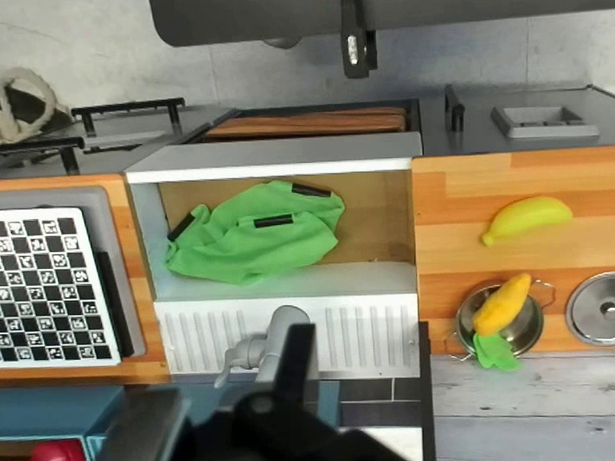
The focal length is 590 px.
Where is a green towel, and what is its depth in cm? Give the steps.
Pixel: (231, 250)
Opposite edges: (166, 259), (344, 206)
Span in the image = sqrt((344 - 166)**2 + (259 - 206)**2) = 186 px
Physical span ~ 24.7 cm
Distance = focal length * physical span / span in the image = 590 * 24.7 / 186 = 78.3 cm
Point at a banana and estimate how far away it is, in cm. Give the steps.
Pixel: (538, 211)
Opposite edges: (488, 228), (565, 204)
Span in the image = sqrt((565 - 488)**2 + (228 - 204)**2) = 81 px
Physical span ~ 8.2 cm
Distance = focal length * physical span / span in the image = 590 * 8.2 / 81 = 59.7 cm
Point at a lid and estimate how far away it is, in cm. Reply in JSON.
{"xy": [609, 306], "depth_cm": 66.0}
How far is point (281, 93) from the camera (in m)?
1.174
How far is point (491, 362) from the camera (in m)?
0.664
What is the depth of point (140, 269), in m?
0.727
